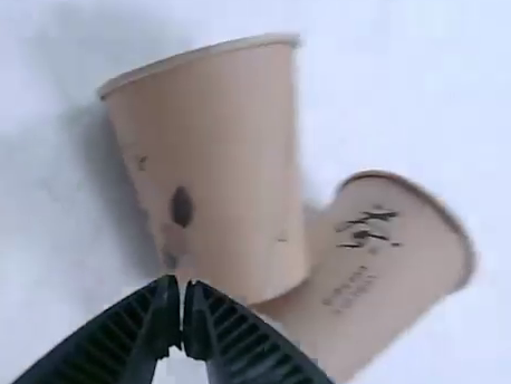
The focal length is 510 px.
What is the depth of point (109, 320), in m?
0.115
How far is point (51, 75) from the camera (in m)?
0.206
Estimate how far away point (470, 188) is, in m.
0.370
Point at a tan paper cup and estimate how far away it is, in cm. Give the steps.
Pixel: (204, 116)
Edges: (194, 50), (265, 299)
Size in pixels = sqrt((265 - 194)**2 + (299 - 50)**2) = 259 px
Physical size ~ 8.8 cm
Distance = focal length * physical size / size in pixels = 510 * 8.8 / 259 = 17.3 cm
